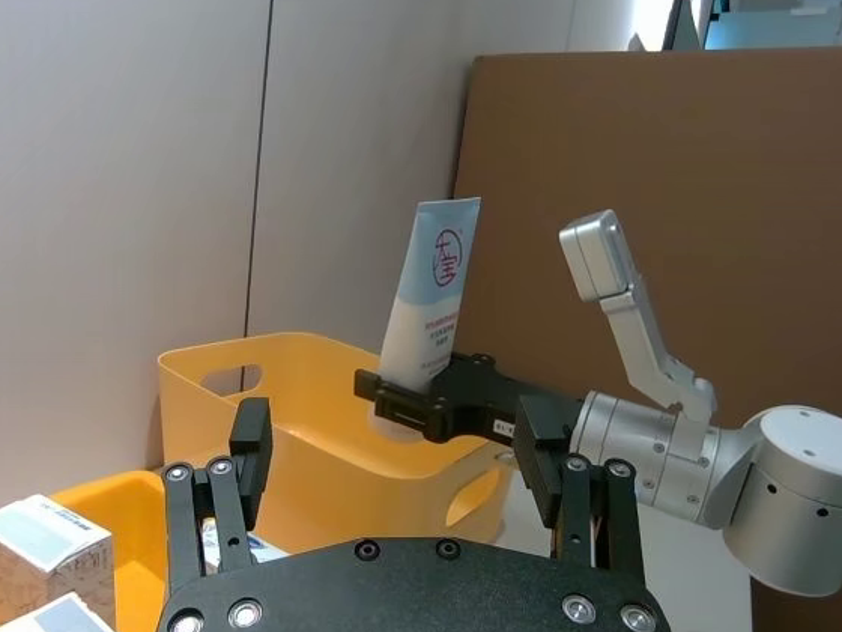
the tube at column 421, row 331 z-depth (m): 0.391
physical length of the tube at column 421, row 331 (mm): 127
